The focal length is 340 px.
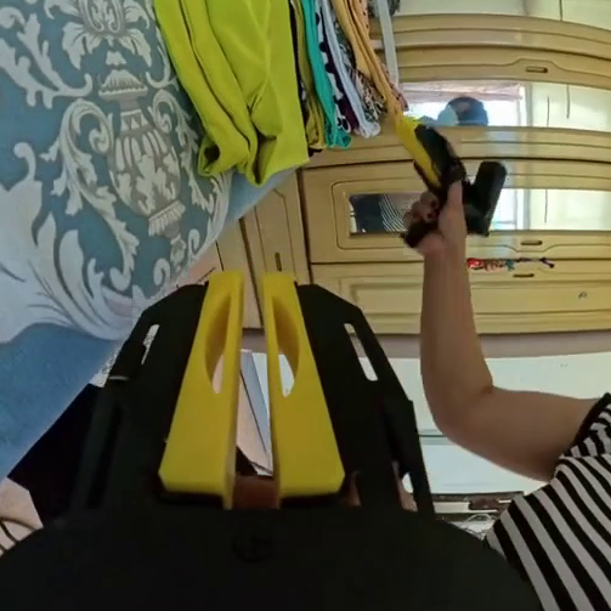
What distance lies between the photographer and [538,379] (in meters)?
1.405

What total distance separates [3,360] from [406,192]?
125.7 cm

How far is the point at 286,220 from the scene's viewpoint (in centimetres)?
134.2

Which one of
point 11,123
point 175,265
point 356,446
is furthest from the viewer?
point 175,265

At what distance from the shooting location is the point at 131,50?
6.54 inches

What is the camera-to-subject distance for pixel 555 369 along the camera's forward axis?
135.8cm

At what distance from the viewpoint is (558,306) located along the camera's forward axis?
1.294 meters

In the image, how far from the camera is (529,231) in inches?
45.39

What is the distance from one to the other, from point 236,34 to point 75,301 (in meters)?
0.259

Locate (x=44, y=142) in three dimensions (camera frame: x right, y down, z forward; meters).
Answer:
(-0.119, -0.075, 0.116)

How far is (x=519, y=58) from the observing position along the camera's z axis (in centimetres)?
81.8

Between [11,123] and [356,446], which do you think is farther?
[11,123]

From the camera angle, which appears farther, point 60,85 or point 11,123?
point 60,85

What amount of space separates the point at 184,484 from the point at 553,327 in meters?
1.750

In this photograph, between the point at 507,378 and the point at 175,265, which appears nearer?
the point at 175,265

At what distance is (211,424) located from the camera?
7.2 centimetres

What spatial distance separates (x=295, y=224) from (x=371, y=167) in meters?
0.375

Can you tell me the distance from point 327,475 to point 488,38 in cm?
128.3

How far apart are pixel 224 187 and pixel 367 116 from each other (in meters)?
0.374

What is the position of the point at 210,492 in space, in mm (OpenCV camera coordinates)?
(-18, 38, 61)

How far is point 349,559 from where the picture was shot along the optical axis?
0.048 metres

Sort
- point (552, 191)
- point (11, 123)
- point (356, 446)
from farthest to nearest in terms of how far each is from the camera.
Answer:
point (552, 191) → point (11, 123) → point (356, 446)

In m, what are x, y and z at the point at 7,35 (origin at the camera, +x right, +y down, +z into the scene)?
(-0.128, -0.121, 0.083)
